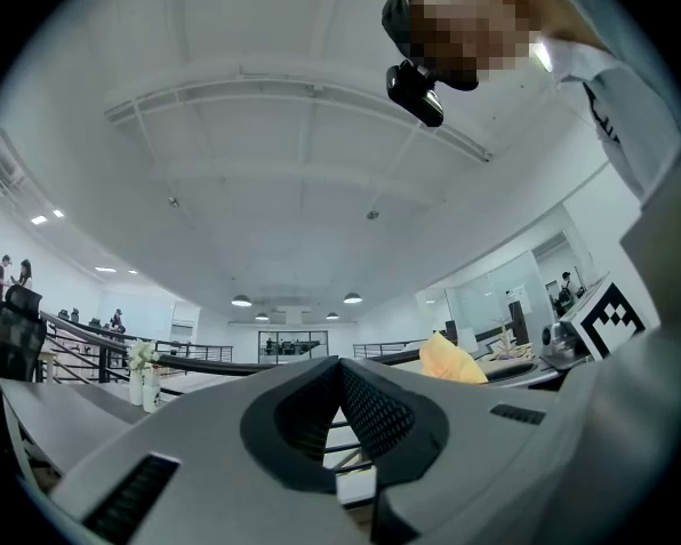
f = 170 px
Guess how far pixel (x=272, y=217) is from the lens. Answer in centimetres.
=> Roughly 327.0 centimetres from the viewpoint.
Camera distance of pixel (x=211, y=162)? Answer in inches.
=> Its depth is about 79.5 inches.
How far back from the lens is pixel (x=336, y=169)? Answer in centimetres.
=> Looks like 246.9 centimetres.
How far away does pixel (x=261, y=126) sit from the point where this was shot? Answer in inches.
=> That's 67.6 inches.
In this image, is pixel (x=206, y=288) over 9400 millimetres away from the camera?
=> No.
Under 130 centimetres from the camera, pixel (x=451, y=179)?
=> No.
